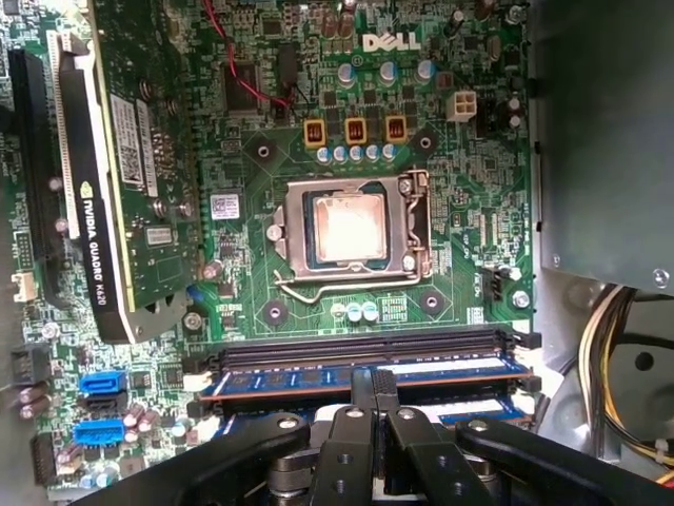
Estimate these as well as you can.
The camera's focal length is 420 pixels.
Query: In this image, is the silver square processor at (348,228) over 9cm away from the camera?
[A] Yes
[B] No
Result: A
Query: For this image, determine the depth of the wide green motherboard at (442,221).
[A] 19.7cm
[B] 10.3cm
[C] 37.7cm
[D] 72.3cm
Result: A
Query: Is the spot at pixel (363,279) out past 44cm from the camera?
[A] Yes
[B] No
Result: B
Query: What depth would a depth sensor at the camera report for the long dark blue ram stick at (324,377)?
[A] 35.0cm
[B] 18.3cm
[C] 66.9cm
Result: B
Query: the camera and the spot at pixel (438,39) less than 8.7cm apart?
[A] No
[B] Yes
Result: A
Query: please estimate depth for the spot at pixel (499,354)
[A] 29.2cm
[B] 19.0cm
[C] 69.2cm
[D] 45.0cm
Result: B
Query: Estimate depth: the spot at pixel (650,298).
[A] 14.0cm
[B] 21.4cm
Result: B
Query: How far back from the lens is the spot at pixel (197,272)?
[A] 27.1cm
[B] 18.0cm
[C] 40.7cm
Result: B
